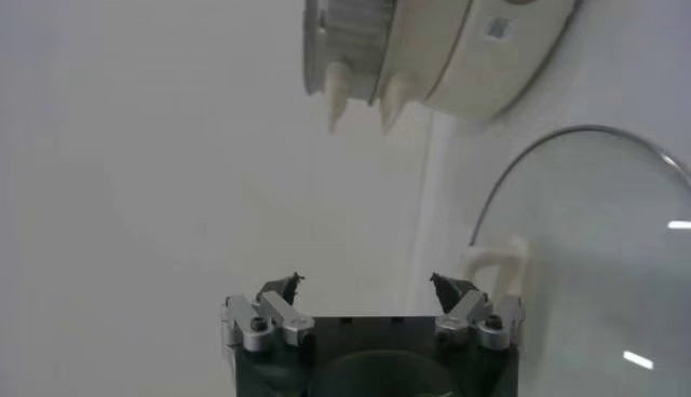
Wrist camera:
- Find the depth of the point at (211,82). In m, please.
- approx. 0.634 m
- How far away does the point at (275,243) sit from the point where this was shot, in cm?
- approx. 65.6 cm
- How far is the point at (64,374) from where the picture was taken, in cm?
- approx. 59.0 cm
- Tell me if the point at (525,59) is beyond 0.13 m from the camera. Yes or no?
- yes
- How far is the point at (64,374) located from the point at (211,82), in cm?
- approx. 55.6 cm
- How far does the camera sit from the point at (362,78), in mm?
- approx. 349 mm
